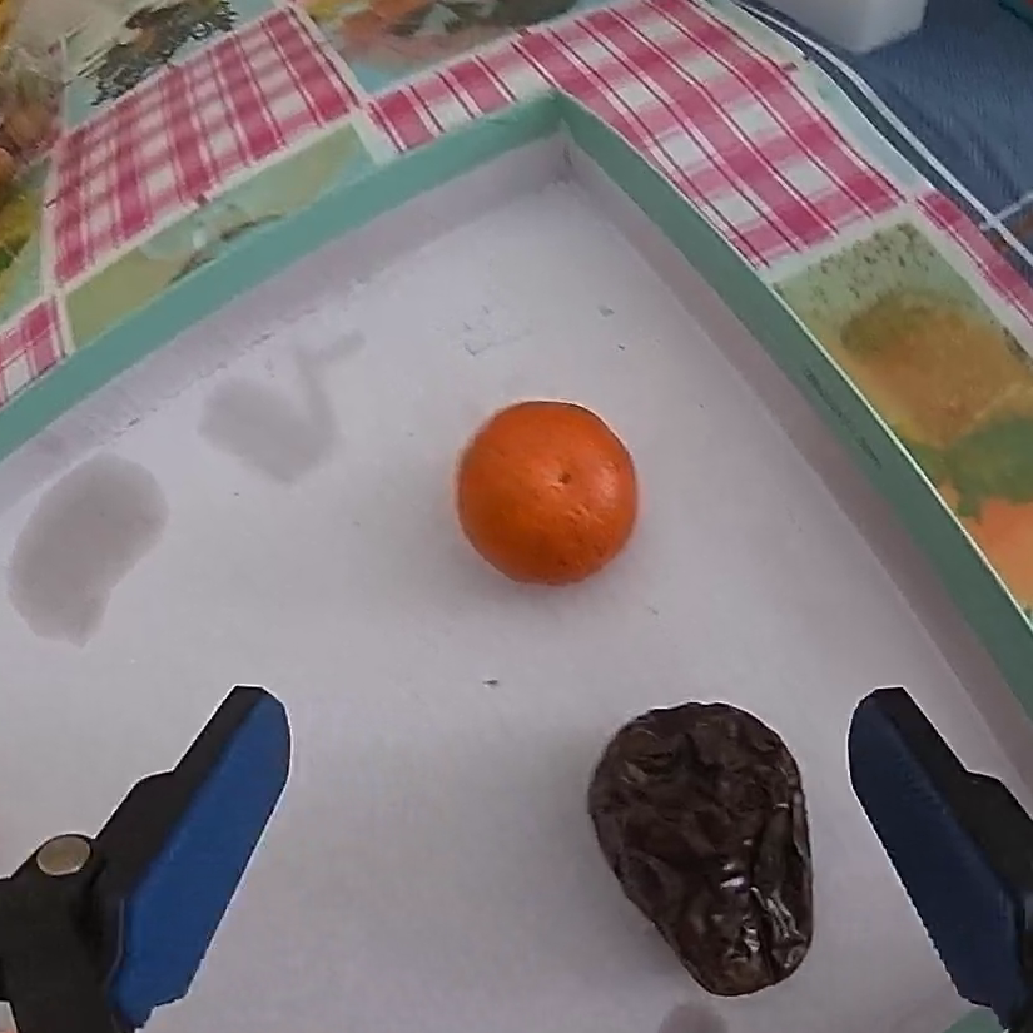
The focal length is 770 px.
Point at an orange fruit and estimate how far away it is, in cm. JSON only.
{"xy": [542, 482], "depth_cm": 13.9}
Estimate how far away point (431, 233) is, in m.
0.198
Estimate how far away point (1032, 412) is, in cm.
16.5
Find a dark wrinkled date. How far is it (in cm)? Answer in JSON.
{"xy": [695, 794], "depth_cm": 11.2}
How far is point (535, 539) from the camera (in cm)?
13.9
